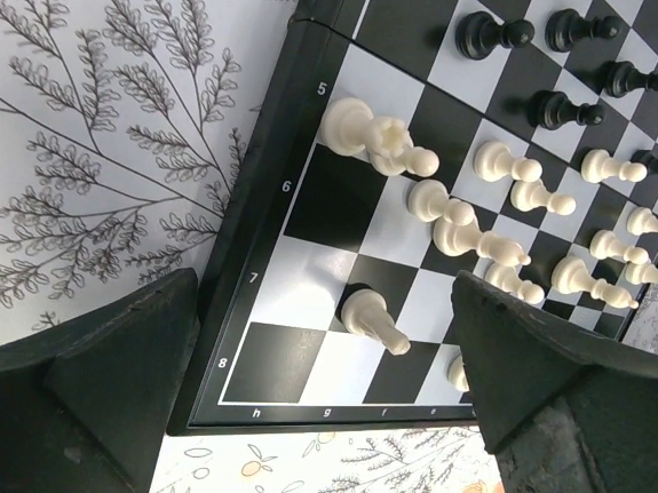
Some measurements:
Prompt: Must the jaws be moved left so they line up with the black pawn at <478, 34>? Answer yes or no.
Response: No

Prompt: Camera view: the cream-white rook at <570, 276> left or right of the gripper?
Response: Right

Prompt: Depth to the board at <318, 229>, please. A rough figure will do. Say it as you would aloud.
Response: Fifteen centimetres

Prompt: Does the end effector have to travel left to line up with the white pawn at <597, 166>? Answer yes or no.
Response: No

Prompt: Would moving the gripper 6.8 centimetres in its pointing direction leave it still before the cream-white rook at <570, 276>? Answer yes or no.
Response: No

